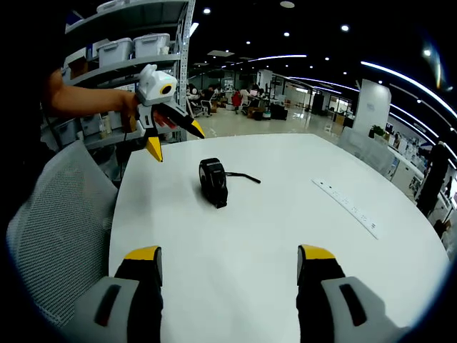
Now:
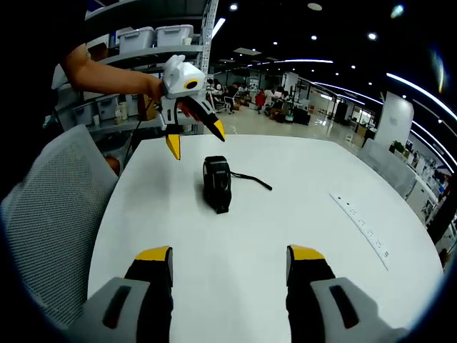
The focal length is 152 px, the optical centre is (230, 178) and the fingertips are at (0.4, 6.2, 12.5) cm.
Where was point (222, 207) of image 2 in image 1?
[221, 202]
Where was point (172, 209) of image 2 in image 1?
[174, 211]
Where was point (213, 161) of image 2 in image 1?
[209, 163]
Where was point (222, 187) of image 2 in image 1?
[220, 184]
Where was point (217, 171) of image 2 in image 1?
[214, 171]
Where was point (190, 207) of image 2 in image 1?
[191, 206]
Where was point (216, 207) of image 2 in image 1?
[215, 203]
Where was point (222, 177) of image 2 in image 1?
[218, 175]
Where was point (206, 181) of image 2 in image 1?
[202, 181]
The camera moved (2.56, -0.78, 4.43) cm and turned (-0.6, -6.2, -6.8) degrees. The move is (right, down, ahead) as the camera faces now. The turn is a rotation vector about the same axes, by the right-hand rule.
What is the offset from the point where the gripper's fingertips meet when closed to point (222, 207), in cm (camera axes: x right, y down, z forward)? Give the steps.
Match in image 1: (221, 202)
Lens distortion: small
Without the rotation = (221, 202) rotated by (0.6, 6.2, 6.8) degrees = (235, 200)
Parallax in x = 235 - 222 = 13 px
Pixels from centre = 235 - 230 = 5 px
Depth = (focal length * move right - pixels from centre * move ahead) / parallax = (152 * 2.56 - 5 * 4.43) / 13 = (389.12 - 22.15) / 13 = 366.97 / 13 = 28.2 cm
Right of the camera ~ -1.4 cm
Down from the camera ~ 5.6 cm
Offset = (right, down, depth) - fingertips = (-1.4, 5.6, 28.2) - (0.4, 6.2, 12.5) = (-1.8, -0.6, 15.7) cm
If I closed now, would that point be between the fingertips? no
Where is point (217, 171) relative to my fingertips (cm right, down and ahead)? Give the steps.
Match in image 1: (214, 171)
Lens distortion: small
Without the rotation = (214, 171) rotated by (0.6, 6.2, 6.8) degrees = (231, 169)
Parallax in x = 231 - 217 = 14 px
Pixels from centre = 231 - 230 = 1 px
Depth = (focal length * move right - pixels from centre * move ahead) / parallax = (152 * 2.56 - 1 * 4.43) / 14 = (389.12 - 4.43) / 14 = 384.69 / 14 = 27.5 cm
Right of the camera ~ -2.3 cm
Down from the camera ~ -1.1 cm
Offset = (right, down, depth) - fingertips = (-2.3, -1.1, 27.5) - (0.4, 6.2, 12.5) = (-2.7, -7.3, 15.0) cm
If I closed now, would that point be between the fingertips? no
